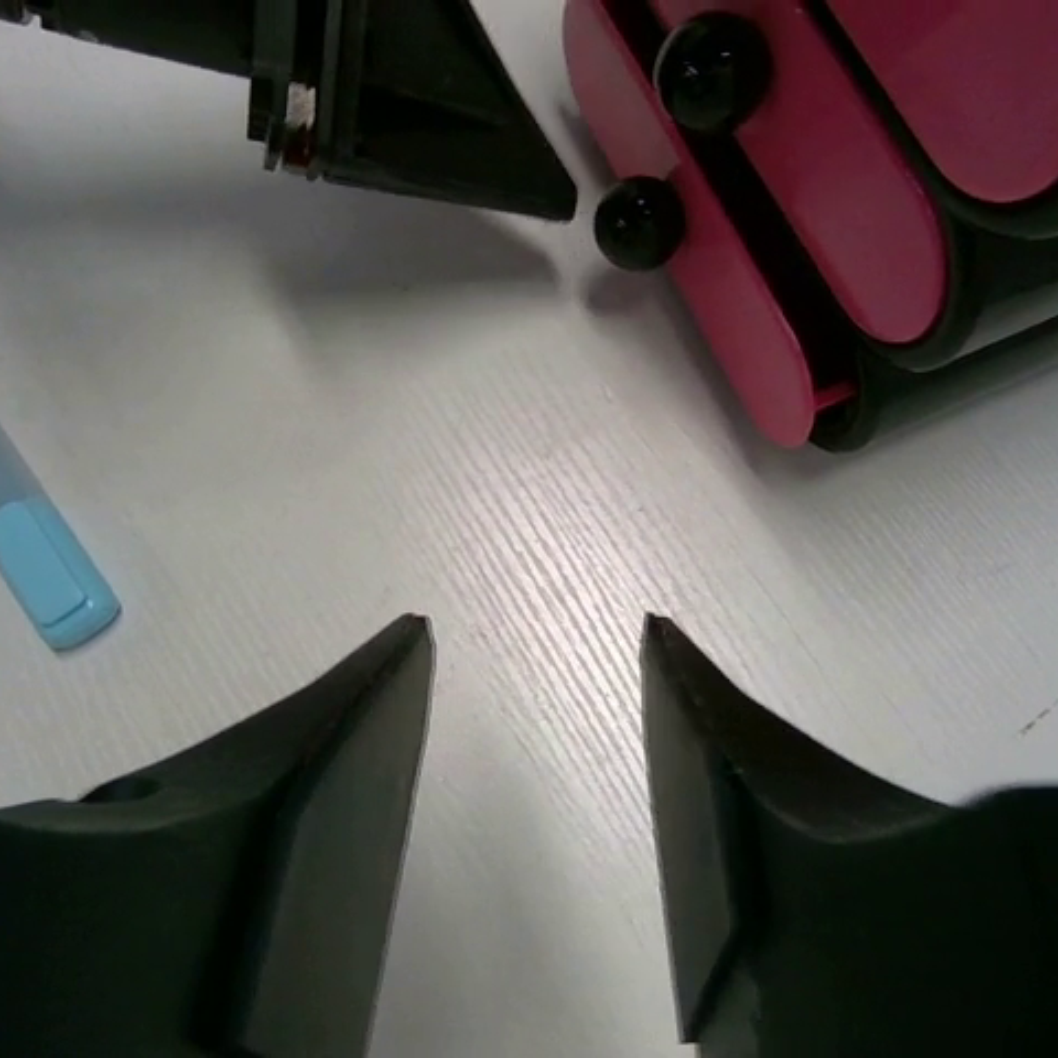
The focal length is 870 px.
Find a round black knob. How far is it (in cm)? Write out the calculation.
Pixel: (715, 60)
Opposite edges: (655, 73), (770, 73)
Span in the image = 770 − 655 = 115 px
True span ≈ 3.0 cm
Depth = focal length × true span ÷ span in the image = 870 × 3.0 ÷ 115 = 22.7 cm
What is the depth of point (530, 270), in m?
0.318
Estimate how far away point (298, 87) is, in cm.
23.0
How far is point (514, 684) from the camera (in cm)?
27.4
